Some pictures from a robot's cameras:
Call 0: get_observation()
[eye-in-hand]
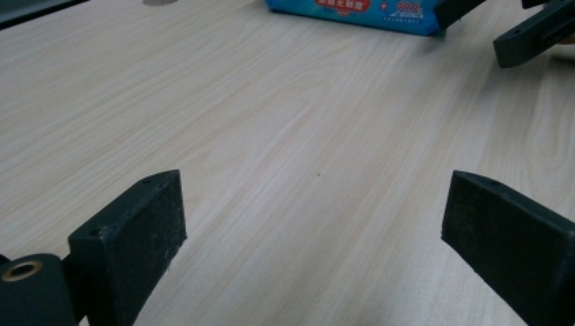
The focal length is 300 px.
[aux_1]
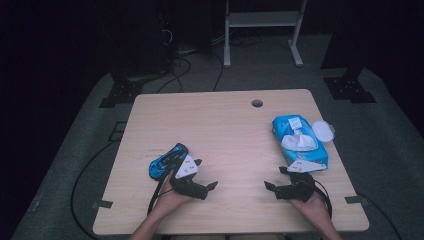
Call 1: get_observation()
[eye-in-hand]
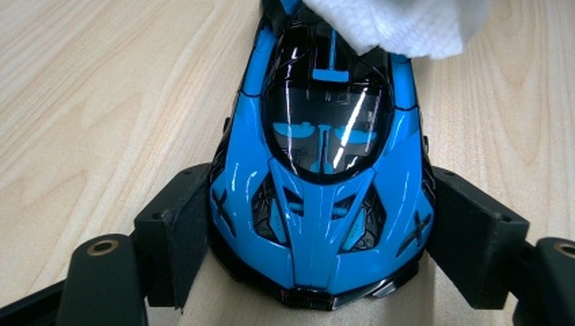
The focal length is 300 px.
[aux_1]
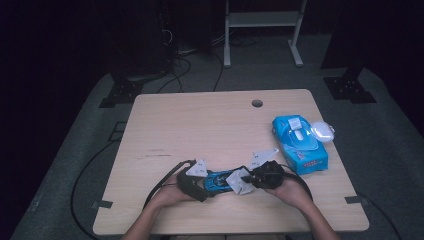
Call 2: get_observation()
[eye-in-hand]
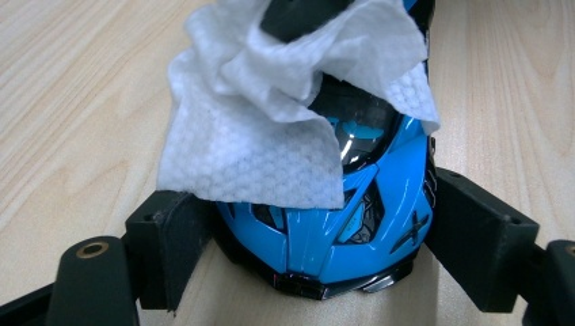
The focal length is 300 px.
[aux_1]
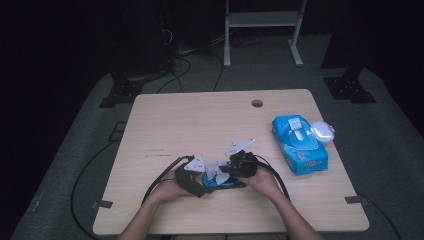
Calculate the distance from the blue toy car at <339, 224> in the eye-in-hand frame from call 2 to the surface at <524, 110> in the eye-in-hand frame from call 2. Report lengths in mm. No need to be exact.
112 millimetres
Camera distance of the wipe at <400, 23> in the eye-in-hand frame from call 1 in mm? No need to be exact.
104 millimetres
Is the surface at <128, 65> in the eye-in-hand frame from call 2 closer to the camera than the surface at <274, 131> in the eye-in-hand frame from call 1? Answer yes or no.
no
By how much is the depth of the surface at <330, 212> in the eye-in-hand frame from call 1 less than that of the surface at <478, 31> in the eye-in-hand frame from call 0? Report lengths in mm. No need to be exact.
227 millimetres
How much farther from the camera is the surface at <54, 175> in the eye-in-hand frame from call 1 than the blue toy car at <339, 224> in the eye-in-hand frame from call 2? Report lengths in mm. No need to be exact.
39 millimetres
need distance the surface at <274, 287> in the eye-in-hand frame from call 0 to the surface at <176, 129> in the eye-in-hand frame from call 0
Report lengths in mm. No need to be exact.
135 millimetres
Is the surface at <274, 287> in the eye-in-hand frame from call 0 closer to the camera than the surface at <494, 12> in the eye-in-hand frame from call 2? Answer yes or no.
yes
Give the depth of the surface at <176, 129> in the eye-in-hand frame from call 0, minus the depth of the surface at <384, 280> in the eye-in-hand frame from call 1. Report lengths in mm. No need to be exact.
141 millimetres
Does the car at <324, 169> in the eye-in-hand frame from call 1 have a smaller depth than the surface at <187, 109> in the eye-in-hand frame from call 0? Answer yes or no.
yes
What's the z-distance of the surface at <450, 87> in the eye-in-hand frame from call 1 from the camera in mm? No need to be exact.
136 millimetres
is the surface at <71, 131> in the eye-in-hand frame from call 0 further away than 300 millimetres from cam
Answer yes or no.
no
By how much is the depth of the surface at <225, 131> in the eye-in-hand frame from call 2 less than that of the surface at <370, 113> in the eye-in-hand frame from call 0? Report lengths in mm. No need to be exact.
146 millimetres
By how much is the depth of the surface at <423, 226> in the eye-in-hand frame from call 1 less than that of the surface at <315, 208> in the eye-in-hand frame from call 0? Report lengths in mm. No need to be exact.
91 millimetres
